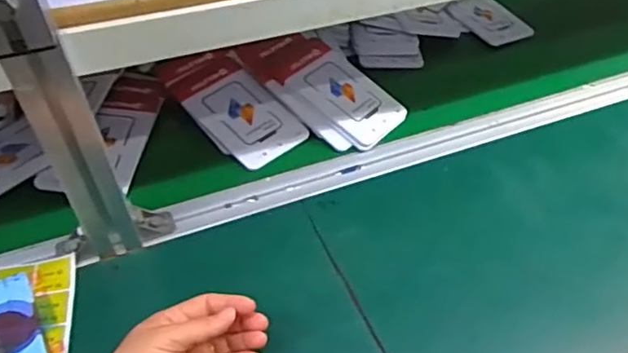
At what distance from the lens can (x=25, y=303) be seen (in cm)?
53.1

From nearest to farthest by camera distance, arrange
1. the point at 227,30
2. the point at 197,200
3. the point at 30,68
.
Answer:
1. the point at 30,68
2. the point at 227,30
3. the point at 197,200

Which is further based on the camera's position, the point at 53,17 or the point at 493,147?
the point at 493,147

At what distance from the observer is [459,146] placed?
676 mm

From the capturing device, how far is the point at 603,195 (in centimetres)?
61.1

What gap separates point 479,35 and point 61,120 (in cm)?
58.6

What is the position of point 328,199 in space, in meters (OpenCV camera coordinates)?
(0.017, 0.025, 0.629)

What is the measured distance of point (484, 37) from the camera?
0.840m

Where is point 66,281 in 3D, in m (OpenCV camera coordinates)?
(-0.216, 0.094, 0.547)

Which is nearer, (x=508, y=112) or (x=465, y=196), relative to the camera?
(x=465, y=196)

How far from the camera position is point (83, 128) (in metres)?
0.487

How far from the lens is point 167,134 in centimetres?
70.7

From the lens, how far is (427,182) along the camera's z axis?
639 millimetres

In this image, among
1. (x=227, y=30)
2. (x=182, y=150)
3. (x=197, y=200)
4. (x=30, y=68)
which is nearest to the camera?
(x=30, y=68)

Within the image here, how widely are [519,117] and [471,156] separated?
0.327 ft

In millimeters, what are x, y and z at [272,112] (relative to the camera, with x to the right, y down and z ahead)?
(-45, -74, 702)

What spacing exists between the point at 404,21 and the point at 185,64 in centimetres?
30.6

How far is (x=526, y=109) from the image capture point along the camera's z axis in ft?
2.368

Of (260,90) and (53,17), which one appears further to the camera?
(260,90)

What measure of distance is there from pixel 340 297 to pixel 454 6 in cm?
54.5

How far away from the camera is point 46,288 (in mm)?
545

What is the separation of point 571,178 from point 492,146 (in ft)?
0.321

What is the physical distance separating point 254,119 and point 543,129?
1.127 ft
